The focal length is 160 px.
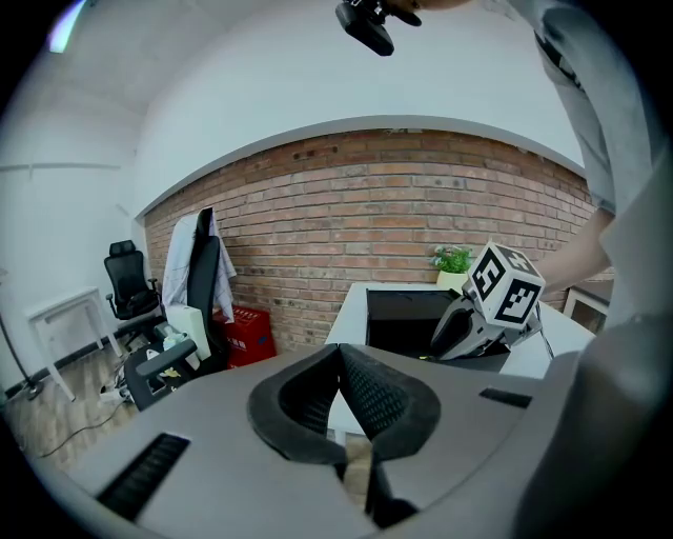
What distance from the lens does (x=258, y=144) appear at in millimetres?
608

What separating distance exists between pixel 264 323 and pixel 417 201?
3.434 feet

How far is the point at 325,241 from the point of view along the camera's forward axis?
748mm

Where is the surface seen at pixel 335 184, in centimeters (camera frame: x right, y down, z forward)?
(0.0, -38.2, 68.4)

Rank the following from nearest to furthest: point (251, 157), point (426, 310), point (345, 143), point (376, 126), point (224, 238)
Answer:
point (426, 310) < point (376, 126) < point (345, 143) < point (251, 157) < point (224, 238)

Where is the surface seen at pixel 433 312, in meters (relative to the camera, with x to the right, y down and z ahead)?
(0.206, 0.095, 0.296)

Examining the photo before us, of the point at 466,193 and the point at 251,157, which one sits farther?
the point at 251,157

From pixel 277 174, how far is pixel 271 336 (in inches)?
38.10

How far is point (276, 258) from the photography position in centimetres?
82.9

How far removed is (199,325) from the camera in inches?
22.69

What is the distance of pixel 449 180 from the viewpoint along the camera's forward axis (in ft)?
1.849

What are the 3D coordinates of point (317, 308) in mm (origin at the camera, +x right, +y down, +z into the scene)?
(-101, 224, 828)

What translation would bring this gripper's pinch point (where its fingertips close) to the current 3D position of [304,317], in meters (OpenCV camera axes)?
(-0.185, 0.229, 0.749)

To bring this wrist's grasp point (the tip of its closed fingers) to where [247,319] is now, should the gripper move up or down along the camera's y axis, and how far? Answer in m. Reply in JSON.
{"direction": "down", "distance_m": 0.246}

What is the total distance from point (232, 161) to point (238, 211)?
29.9 centimetres

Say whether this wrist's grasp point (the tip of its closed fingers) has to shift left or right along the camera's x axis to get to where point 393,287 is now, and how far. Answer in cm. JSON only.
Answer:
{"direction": "right", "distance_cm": 24.4}

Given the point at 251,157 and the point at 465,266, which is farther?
the point at 251,157

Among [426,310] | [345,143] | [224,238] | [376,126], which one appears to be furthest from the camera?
[224,238]

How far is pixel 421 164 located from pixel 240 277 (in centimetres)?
116.2

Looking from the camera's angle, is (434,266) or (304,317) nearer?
(434,266)

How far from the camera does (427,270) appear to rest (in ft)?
2.176

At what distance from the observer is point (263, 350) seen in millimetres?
862

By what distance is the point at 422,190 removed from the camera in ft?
1.981

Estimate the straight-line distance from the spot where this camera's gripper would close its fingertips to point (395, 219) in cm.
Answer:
65.8

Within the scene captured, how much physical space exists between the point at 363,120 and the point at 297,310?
0.961 m

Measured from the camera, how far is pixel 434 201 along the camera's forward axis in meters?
0.601

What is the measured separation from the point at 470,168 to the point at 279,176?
0.936m
